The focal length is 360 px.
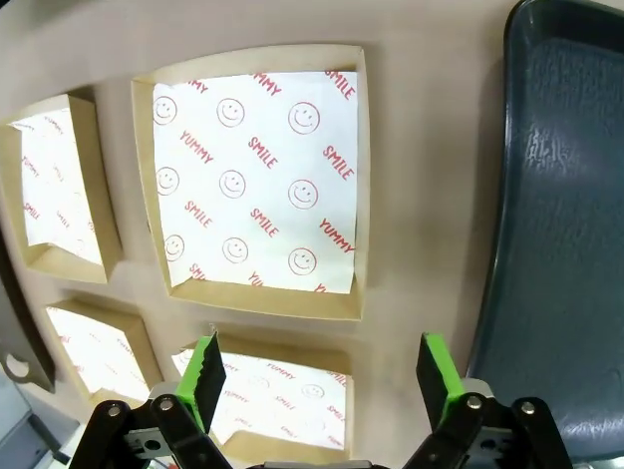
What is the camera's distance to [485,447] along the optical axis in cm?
8.4

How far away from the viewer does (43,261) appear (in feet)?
0.91

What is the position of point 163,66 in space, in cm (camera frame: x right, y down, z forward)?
(-9.2, -10.4, 19.5)

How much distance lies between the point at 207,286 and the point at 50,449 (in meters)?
4.49

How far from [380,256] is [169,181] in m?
0.14

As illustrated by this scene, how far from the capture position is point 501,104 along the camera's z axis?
0.16m

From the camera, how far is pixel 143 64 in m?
0.20

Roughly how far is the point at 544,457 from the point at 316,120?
0.584 feet

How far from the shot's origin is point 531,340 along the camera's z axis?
0.20 metres

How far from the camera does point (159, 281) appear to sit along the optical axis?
0.862ft

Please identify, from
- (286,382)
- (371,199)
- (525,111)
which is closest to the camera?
(525,111)

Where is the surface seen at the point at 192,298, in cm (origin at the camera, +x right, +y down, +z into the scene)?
(-7.7, 4.1, 22.4)

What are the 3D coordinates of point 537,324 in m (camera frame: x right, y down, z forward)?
(0.145, 0.057, 0.196)

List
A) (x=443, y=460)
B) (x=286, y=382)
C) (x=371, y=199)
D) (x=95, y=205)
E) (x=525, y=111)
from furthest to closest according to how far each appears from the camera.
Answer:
(x=286, y=382)
(x=95, y=205)
(x=371, y=199)
(x=525, y=111)
(x=443, y=460)

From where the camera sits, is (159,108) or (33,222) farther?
(33,222)

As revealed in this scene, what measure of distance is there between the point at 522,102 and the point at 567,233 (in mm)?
79

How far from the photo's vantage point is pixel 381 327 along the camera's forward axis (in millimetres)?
228

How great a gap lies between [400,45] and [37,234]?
0.35 metres

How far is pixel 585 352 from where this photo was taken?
0.633 feet

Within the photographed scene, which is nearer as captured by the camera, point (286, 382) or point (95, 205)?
point (95, 205)

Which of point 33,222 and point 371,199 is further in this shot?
point 33,222

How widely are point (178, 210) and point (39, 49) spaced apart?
19.8cm

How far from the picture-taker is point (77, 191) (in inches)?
9.79
